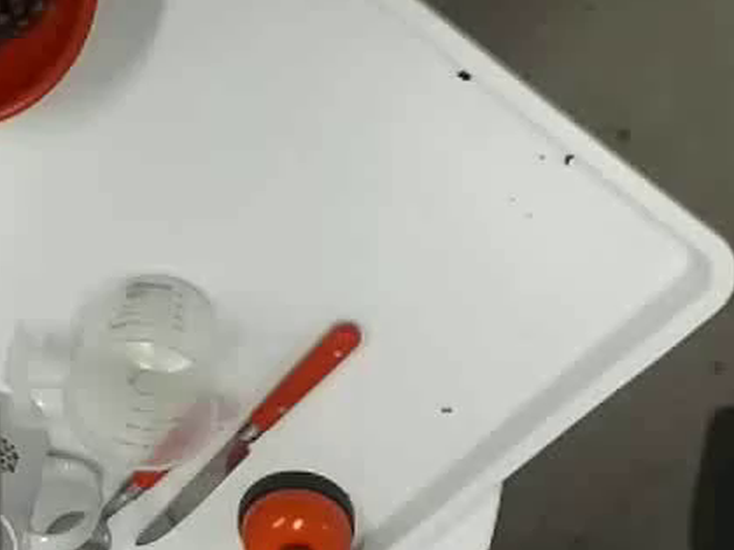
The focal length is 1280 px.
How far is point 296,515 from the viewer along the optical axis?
29.94 inches

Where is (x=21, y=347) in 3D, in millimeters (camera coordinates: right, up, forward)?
(-203, -43, 740)

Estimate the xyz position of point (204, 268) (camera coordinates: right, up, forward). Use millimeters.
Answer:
(-91, 4, 718)

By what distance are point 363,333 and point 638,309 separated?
0.145 m

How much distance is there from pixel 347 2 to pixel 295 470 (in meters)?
0.290

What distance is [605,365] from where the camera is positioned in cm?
73.6

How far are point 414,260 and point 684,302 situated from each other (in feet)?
0.454

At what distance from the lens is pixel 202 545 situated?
0.814 meters

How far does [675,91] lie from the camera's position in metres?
1.491

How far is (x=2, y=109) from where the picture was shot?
0.610 meters

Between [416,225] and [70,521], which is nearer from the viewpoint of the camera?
[416,225]

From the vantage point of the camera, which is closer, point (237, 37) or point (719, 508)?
point (719, 508)

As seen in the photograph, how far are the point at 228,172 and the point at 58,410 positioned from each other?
0.192 m

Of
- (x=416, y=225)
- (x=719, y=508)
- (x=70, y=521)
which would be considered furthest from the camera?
(x=70, y=521)

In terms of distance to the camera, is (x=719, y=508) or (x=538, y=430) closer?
(x=719, y=508)

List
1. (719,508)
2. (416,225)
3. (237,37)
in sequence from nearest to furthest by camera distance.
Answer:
(719,508) < (237,37) < (416,225)

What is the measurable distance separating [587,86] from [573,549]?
0.673m

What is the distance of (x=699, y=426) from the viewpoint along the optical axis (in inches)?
68.01

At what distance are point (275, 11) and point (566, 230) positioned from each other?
193 millimetres

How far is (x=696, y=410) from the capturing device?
1.714m

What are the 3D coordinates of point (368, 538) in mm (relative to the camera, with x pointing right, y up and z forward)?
(0, -163, 805)

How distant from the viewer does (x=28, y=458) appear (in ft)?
2.418

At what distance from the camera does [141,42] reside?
65.5 centimetres
